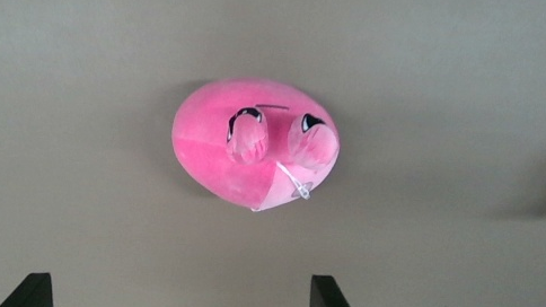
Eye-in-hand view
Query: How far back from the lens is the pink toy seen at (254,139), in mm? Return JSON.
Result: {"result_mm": 413}
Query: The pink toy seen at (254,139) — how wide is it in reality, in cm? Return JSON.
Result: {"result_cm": 17.2}
